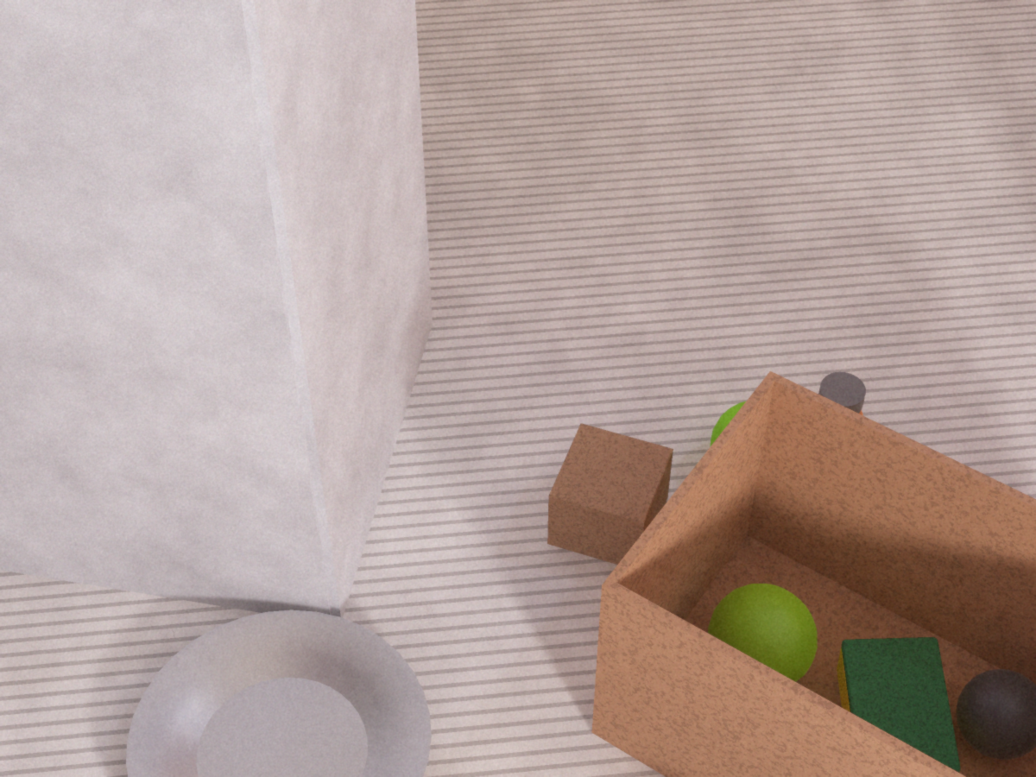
Q1. Of the spot at pixel (168, 167) and the sponge located at (900, 691), which is a longer way from the camera?
A1. sponge located at (900, 691)

Q2. What distance separates the ball located at (999, 714) from the camera? Answer in millimetres. Number only.
A2. 1058

Q3. Taking depth into account, what's the distance between the ball located at (999, 714) and the sponge located at (900, 691)? Answer in millimetres. Number only.
A3. 61

Q4. Give the 3D distance separating the spot at pixel (168, 167) and the box located at (607, 493). Answer in millimetres. Number only.
A4. 427

Q5. how far between the spot at pixel (522, 745) and the spot at pixel (456, 741)
Answer in millimetres. Number only.
A5. 43

Q6. need distance the spot at pixel (770, 533) to the spot at pixel (849, 208)
Answer in millimetres. Number only.
A6. 367

Q7. Looking at this photo, what's the depth of the box located at (607, 493)? Answer in millimetres. Number only.
A7. 1166

Q8. What is the depth value of the spot at pixel (849, 208)? Answer in millimetres. Number only.
A8. 1437

